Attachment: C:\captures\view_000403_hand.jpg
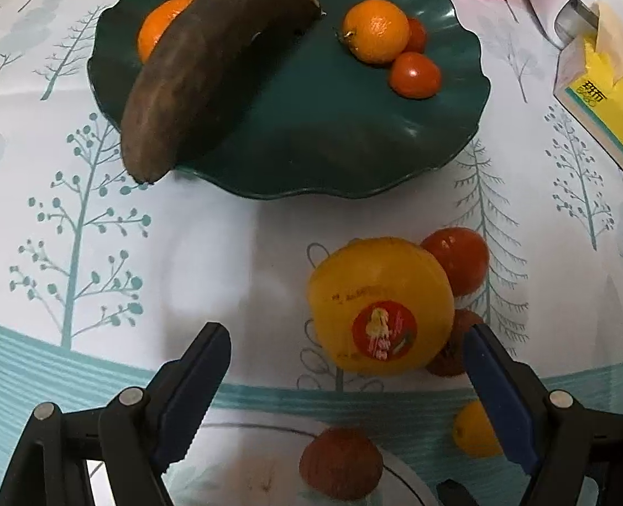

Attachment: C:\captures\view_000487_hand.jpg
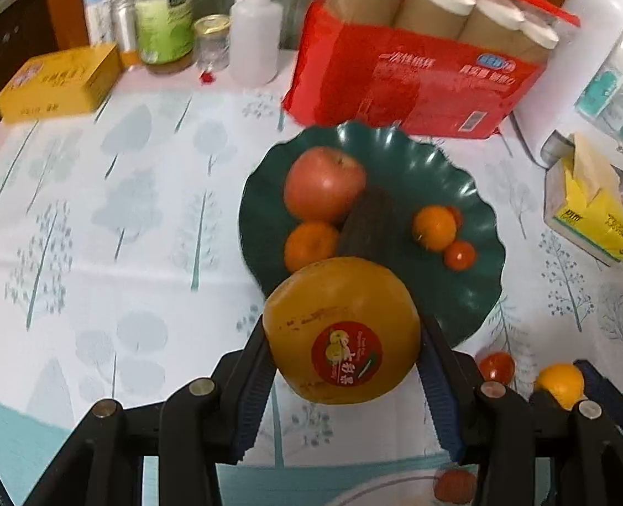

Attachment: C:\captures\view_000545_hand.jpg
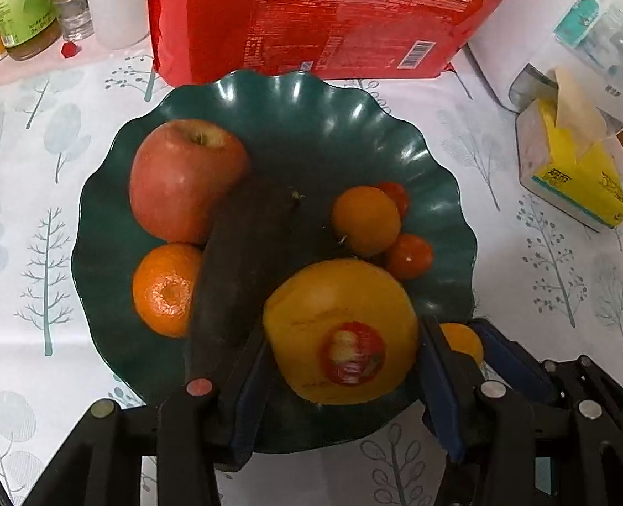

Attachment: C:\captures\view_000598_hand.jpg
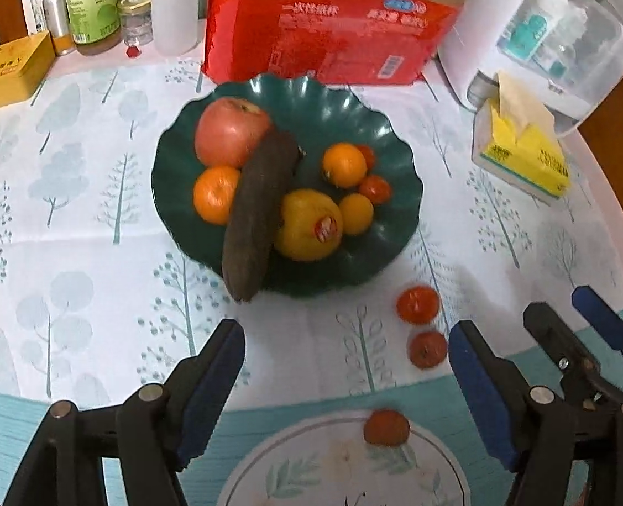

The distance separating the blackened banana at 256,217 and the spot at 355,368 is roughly 5 inches.
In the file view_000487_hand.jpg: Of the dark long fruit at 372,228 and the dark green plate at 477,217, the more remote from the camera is the dark green plate.
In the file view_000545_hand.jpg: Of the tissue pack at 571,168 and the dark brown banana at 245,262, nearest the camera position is the dark brown banana.
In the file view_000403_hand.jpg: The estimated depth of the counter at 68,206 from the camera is 5 inches.
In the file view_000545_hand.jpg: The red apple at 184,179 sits 6 inches from the camera.
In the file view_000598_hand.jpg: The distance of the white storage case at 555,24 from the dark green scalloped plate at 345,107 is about 14 inches.
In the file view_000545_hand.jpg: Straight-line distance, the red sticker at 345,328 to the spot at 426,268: 5 inches.
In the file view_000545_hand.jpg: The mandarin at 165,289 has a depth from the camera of 6 inches.
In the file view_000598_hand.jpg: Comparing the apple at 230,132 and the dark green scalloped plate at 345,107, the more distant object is the dark green scalloped plate.
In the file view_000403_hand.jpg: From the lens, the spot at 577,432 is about 2 inches away.
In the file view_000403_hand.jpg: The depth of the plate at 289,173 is 6 inches.
